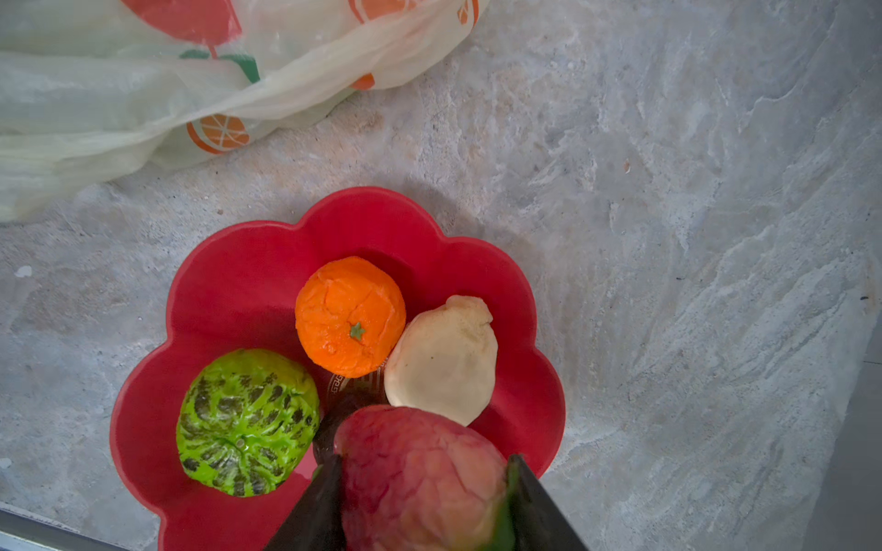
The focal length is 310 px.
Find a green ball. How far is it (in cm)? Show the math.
Pixel: (246, 423)
Edges: (186, 392), (306, 450)
Span in pixels = sqrt((306 - 186)**2 + (450 - 392)**2) = 133 px
Real span ~ 6.6 cm
Depth = focal length * real span / span in pixels = 310 * 6.6 / 133 = 15.4 cm
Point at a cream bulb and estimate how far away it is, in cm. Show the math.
Pixel: (441, 357)
Edges: (398, 341), (495, 368)
Span in pixels = sqrt((495 - 398)**2 + (368 - 341)**2) = 101 px
Real span ~ 6.0 cm
Depth = focal length * real span / span in pixels = 310 * 6.0 / 101 = 18.4 cm
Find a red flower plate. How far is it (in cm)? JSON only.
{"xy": [239, 267], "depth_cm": 18.2}
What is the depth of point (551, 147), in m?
0.263
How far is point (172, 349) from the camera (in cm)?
17.1
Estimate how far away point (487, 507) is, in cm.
7.3
